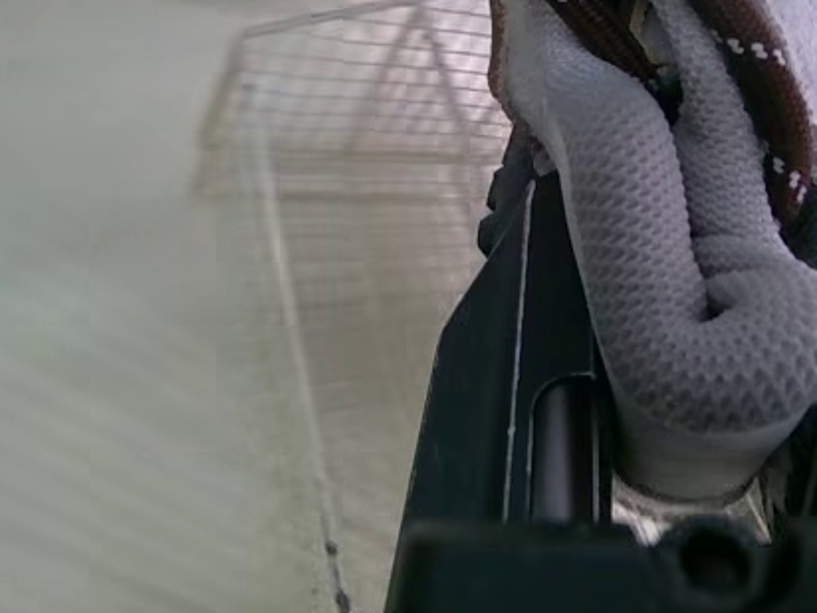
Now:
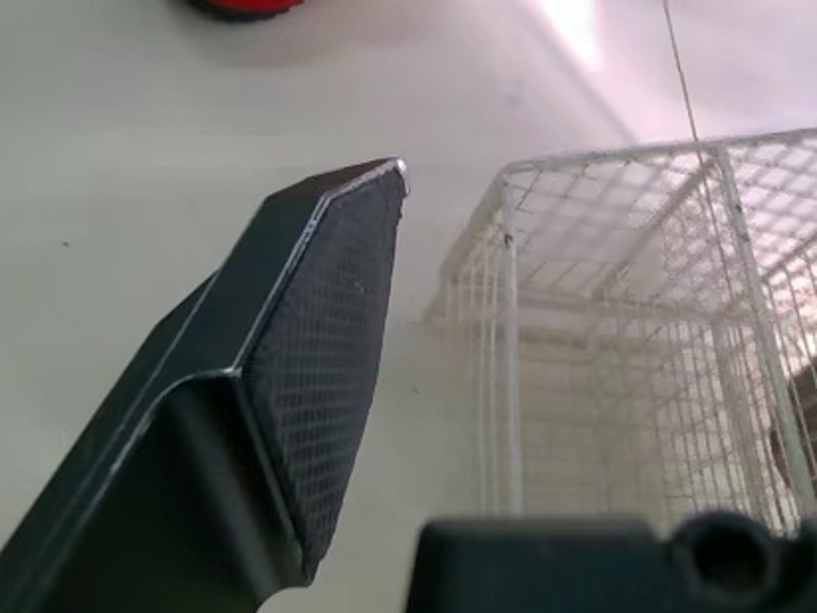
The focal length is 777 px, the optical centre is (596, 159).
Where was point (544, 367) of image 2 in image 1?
[308, 221]
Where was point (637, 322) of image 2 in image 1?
[388, 171]
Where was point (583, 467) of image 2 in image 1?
[354, 294]
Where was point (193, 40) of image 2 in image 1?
out of view
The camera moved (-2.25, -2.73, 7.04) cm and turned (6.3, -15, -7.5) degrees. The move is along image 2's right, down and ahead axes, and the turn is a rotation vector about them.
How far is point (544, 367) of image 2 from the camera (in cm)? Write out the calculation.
Match in image 1: (308, 221)
Lens distortion: small
With the camera's turn undone = (308, 221) rotated by (-6.3, 15, 7.5) degrees = (510, 278)
Parallax in y = 278 - 367 = -89 px
Pixels from centre = 278 - 159 = 119 px
Depth = (focal length × move down - pixels from centre × move ahead) / parallax = (777 × (-2.73) - 119 × 7.04) / (-89) = (-2121.21 - 837.76) / (-89) = -2958.97 / (-89) = 33.2 cm
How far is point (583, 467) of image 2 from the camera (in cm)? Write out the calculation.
Match in image 1: (354, 294)
Lens distortion: small
With the camera's turn undone = (354, 294) rotated by (-6.3, 15, 7.5) degrees = (541, 356)
Parallax in y = 356 - 467 = -111 px
Pixels from centre = 356 - 159 = 197 px
Depth = (focal length × move down - pixels from centre × move ahead) / parallax = (777 × (-2.73) - 197 × 7.04) / (-111) = (-2121.21 - 1386.88) / (-111) = -3508.09 / (-111) = 31.6 cm
